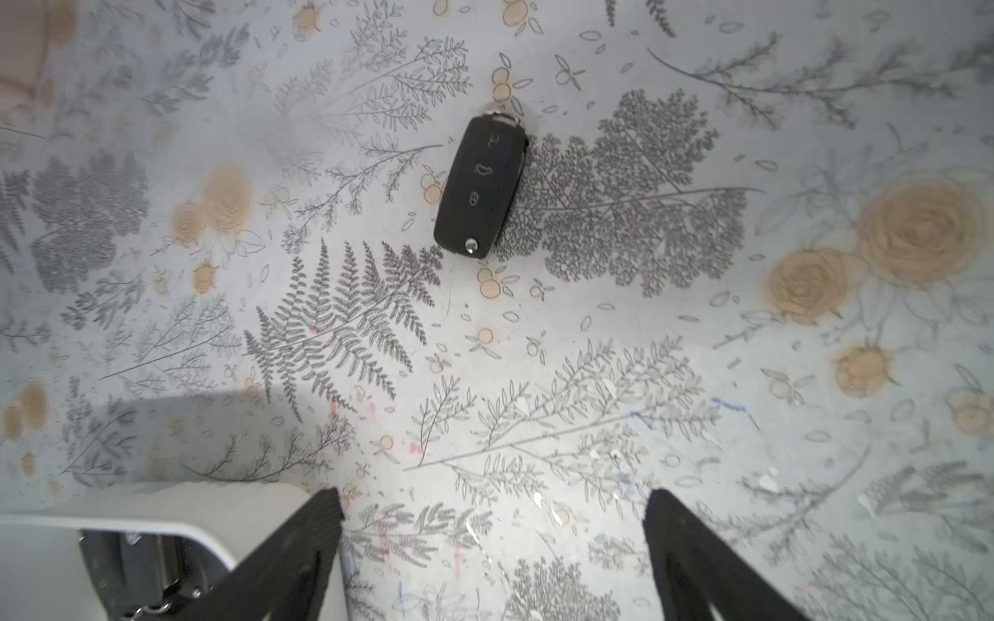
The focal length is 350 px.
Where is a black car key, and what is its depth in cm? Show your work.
Location: (482, 185)
Edge pixels: (449, 172), (515, 195)
Size in the image = sqrt((515 - 449)**2 + (195 - 172)**2) = 70 px
Real size ~ 3.5 cm
Distance from the camera = focal length * real size / size in the image = 350 * 3.5 / 70 = 17.5 cm
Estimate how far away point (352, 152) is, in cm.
21.0
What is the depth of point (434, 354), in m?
0.20
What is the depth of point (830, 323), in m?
0.15
